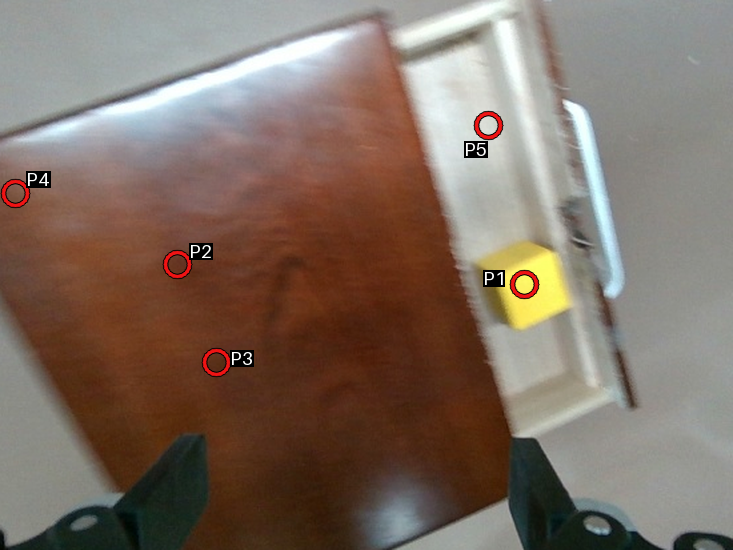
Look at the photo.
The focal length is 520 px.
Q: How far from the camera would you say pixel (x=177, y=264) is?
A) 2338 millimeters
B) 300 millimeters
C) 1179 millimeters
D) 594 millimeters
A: B
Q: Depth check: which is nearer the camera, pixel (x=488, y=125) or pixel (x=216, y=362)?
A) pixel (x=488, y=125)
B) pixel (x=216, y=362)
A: B
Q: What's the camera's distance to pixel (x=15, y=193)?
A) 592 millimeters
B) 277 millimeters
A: B
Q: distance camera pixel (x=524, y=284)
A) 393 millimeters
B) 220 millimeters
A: A
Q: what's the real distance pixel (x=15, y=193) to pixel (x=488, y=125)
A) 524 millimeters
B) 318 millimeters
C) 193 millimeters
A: B
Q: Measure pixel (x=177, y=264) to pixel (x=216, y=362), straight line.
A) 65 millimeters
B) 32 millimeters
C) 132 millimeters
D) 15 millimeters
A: A
